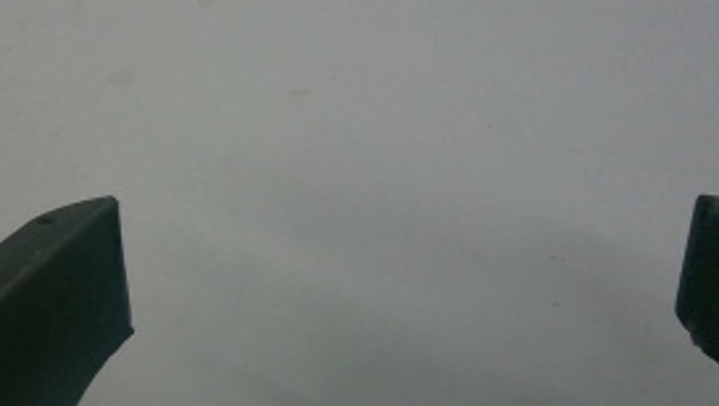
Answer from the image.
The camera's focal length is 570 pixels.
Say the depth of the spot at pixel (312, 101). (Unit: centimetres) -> Around 17.1 centimetres
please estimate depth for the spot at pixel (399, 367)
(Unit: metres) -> Around 0.130 metres
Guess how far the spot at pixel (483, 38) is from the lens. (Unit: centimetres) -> Around 18.1 centimetres
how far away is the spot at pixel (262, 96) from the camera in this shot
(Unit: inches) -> Around 6.8 inches
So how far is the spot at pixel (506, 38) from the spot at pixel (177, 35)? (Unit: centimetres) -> Around 10.9 centimetres
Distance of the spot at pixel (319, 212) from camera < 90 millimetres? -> No
